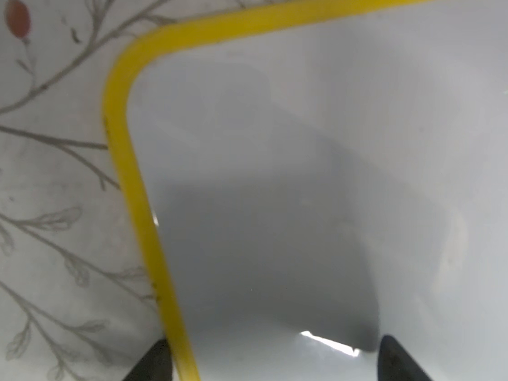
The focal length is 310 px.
1. From the wrist cam's point of view, where is the whiteboard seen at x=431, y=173 relative to the gripper's aim, horizontally and vertically? A rough figure will do.
Right by 46 millimeters and up by 49 millimeters
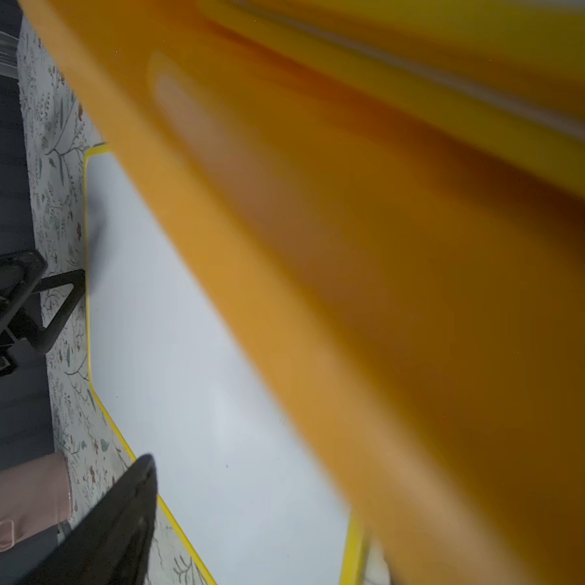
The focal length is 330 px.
2. From the wrist cam's point of view, where is the whiteboard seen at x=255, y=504 relative to the gripper's aim, horizontally and vertically? A rough figure will do.
Left by 8 millimeters and down by 55 millimeters
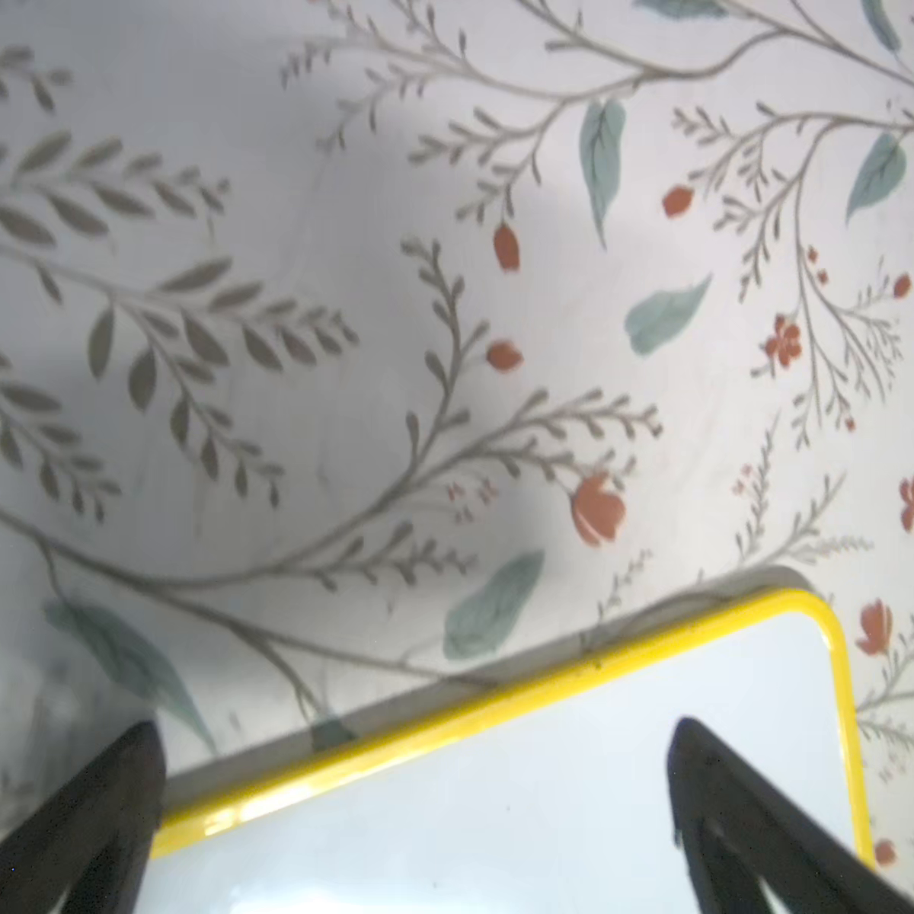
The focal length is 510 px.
3. From the wrist cam's point of view, where is the whiteboard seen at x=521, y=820 relative to the gripper's aim, horizontally and vertically? A rough figure will do.
Right by 26 millimeters and down by 38 millimeters
